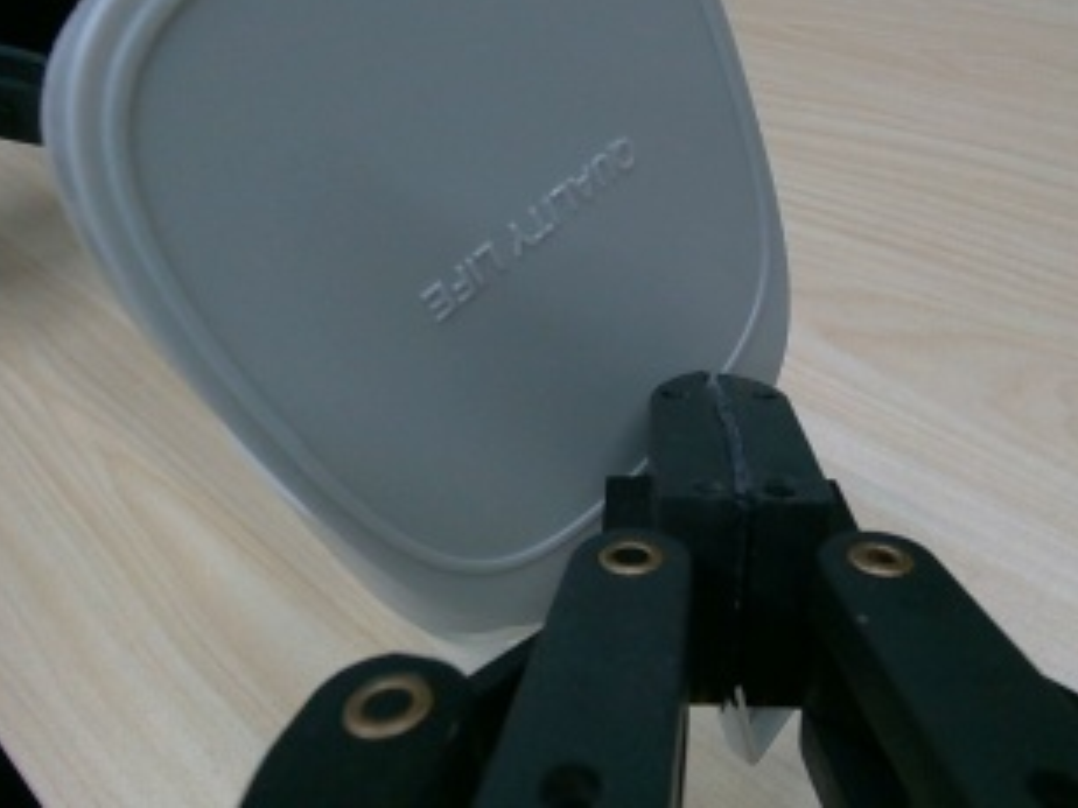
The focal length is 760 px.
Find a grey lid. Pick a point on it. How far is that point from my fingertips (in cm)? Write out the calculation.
Where the fingertips would meet: pixel (706, 431), depth ~ 11.2 cm
Grey lid: pixel (432, 267), depth ~ 8.4 cm
Forward = object depth - fingertip depth = 8.4 - 11.2 = -2.8 cm
Right of the fingertips ~ -3.2 cm
Down from the fingertips ~ -2.0 cm
Total distance = sqrt(forward**2 + right**2 + down**2) = sqrt((-2.8)**2 + (-3.2)**2 + (-2.0)**2) = 4.7 cm
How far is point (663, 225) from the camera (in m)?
0.107
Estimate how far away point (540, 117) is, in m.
0.087
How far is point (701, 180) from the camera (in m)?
0.111
